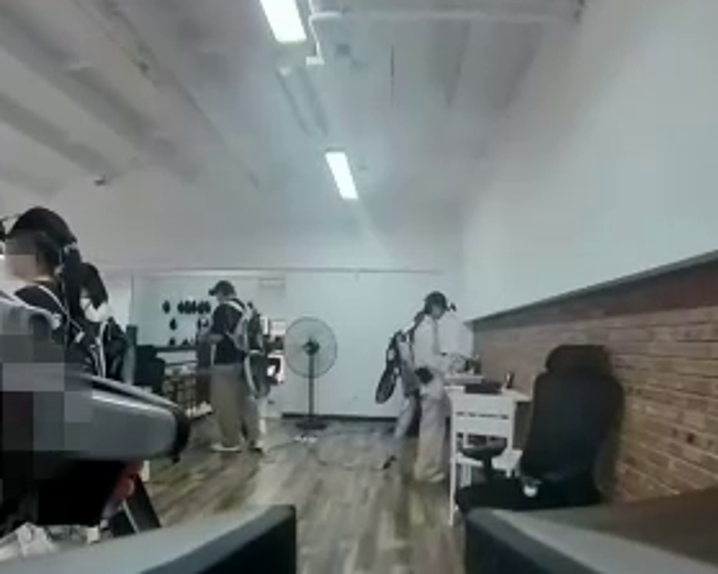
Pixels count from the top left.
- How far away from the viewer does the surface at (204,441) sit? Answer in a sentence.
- Seen from the camera, the surface at (204,441) lies at a depth of 391.6 cm.
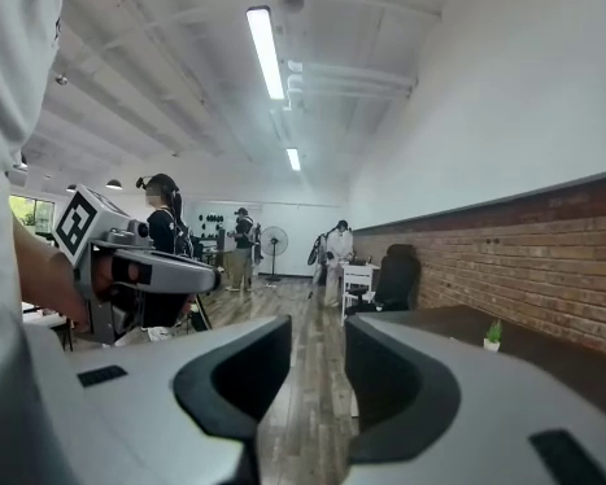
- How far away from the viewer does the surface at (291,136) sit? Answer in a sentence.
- Seen from the camera, the surface at (291,136) lies at a depth of 316.2 cm.
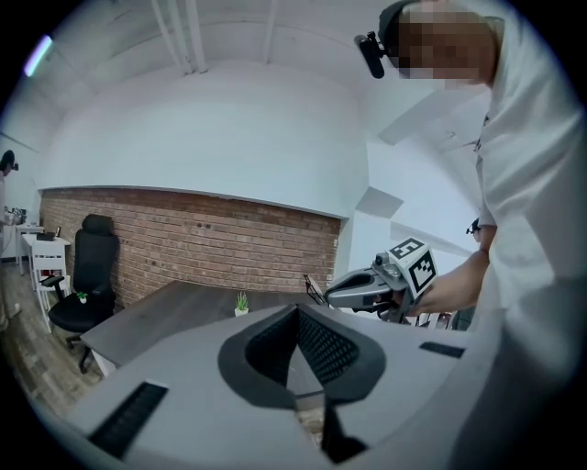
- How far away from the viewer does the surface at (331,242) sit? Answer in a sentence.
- Seen from the camera, the surface at (331,242) lies at a depth of 119.8 cm.
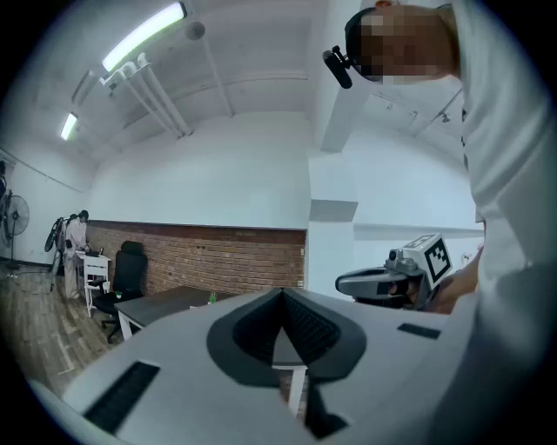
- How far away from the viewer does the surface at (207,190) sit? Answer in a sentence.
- Seen from the camera, the surface at (207,190) lies at a depth of 131.0 cm.
